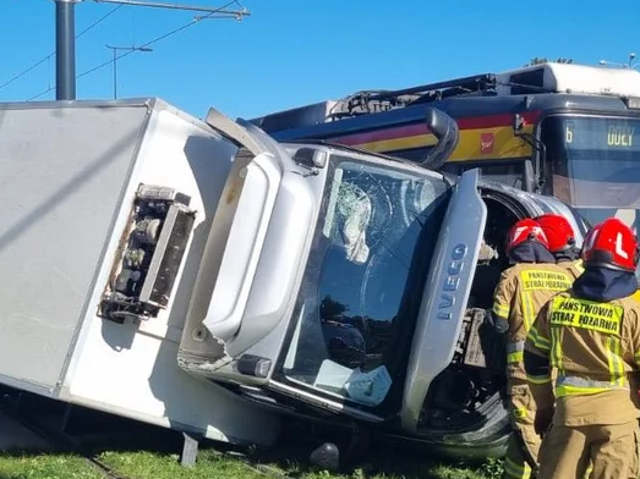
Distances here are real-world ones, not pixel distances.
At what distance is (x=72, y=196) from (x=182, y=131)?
802 mm

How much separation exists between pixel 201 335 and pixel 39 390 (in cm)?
102

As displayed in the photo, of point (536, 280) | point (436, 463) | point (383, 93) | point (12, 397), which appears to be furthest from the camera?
point (383, 93)

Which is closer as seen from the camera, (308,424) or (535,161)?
(308,424)

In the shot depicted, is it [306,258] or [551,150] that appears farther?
[551,150]

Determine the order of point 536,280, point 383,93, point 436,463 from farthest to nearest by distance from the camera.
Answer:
point 383,93
point 436,463
point 536,280

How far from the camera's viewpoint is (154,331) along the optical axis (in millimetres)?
7164

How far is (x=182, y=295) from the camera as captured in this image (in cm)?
726

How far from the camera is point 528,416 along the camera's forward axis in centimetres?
619

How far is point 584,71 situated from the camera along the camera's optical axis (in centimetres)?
1304

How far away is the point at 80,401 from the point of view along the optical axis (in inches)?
273

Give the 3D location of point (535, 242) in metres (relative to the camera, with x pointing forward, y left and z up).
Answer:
(6.70, -1.26, -0.02)

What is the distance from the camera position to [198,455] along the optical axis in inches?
312

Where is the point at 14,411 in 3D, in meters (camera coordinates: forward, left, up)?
(10.17, 2.65, -1.50)

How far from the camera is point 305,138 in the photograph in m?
16.3

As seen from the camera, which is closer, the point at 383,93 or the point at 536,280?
the point at 536,280

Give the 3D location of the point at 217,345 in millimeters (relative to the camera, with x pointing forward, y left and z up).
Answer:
(6861, 605, -626)

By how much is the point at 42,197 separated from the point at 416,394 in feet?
9.06

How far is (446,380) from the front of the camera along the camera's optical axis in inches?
286

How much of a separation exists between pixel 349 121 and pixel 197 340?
8.64 m

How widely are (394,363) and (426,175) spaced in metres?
1.32

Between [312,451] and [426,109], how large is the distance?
6.68 meters

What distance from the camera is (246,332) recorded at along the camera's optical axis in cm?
670
